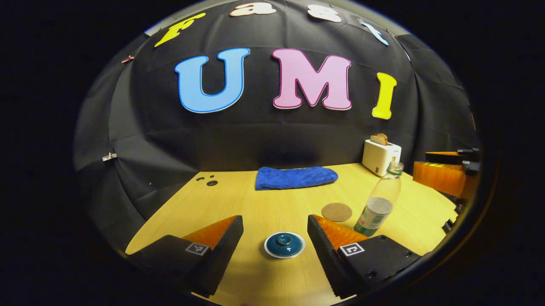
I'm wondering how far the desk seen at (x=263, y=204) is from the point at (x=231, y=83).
approx 52.9 cm

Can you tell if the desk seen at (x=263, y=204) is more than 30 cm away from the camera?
Yes.

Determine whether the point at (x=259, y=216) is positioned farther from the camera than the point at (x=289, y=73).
No.

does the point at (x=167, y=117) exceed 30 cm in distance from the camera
Yes.

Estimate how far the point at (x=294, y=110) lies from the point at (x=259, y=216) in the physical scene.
roughly 47.6 cm

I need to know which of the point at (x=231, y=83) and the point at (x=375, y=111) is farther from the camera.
The point at (x=375, y=111) is further away.

